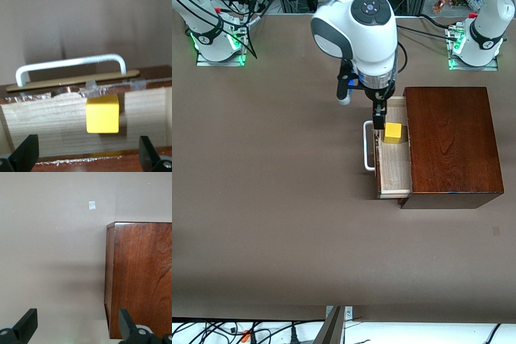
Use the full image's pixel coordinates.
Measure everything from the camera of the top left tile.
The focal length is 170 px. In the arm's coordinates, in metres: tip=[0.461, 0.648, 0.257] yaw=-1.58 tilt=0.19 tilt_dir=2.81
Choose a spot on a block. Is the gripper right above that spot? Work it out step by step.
Block: pixel (103, 113)
Spot straight below the gripper: (98, 95)
Error right in the image ~ 0.008 m
Error up in the image ~ -0.022 m
Image right, in the arm's axes = (cos(yaw), sin(yaw)) = (cos(-1.58), sin(-1.58)) = (-0.009, -1.000)
Image up, in the arm's axes = (-sin(yaw), cos(yaw)) = (1.000, -0.009)
Move = error right * image right + error up * image up = 0.008 * (-0.009, -1.000) + (-0.022) * (1.000, -0.009) = (-0.022, -0.008) m
New position = tip + move = (0.461, 0.648) + (-0.022, -0.008) = (0.439, 0.640) m
Length of the move = sqrt((-0.022)**2 + (-0.008)**2) = 0.023 m
Lined up (within 0.02 m)? 0.023 >= 0.02, so no
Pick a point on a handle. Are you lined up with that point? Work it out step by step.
Handle: pixel (69, 63)
Spot straight below the gripper: (98, 95)
Error right in the image ~ -0.040 m
Error up in the image ~ 0.052 m
Image right, in the arm's axes = (cos(yaw), sin(yaw)) = (cos(-1.58), sin(-1.58)) = (-0.009, -1.000)
Image up, in the arm's axes = (-sin(yaw), cos(yaw)) = (1.000, -0.009)
Move = error right * image right + error up * image up = -0.040 * (-0.009, -1.000) + 0.052 * (1.000, -0.009) = (0.052, 0.040) m
New position = tip + move = (0.461, 0.648) + (0.052, 0.040) = (0.513, 0.688) m
Length of the move = sqrt(0.052**2 + 0.040**2) = 0.066 m
Lined up (within 0.02 m)? 0.066 >= 0.02, so no
